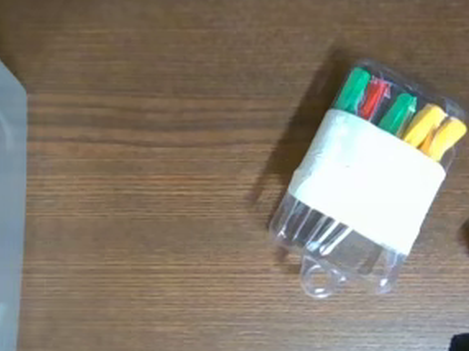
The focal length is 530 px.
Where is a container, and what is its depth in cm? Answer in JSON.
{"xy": [371, 174], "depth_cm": 27.6}
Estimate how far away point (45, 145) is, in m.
0.310
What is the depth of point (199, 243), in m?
0.304
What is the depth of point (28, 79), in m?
0.313
